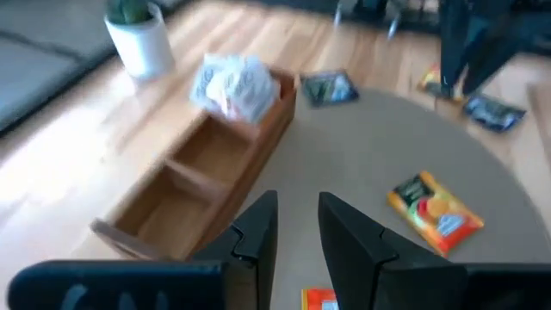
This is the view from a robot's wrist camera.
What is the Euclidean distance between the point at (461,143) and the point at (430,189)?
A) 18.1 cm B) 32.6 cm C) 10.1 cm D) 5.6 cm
C) 10.1 cm
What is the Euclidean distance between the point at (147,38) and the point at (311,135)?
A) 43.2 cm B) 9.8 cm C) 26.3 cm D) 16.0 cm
C) 26.3 cm
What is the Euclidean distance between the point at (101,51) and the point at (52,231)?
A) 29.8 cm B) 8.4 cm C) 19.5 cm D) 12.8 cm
A) 29.8 cm
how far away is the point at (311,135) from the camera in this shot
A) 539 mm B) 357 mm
B) 357 mm
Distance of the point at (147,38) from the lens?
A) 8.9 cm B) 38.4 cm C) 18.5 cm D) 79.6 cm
B) 38.4 cm
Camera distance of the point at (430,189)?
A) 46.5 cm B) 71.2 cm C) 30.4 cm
C) 30.4 cm
